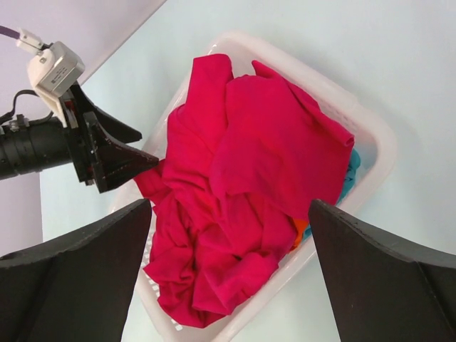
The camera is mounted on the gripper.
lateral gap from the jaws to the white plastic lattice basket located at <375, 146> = 124 mm right
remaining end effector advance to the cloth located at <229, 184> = 77 mm
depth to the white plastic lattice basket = 234 mm
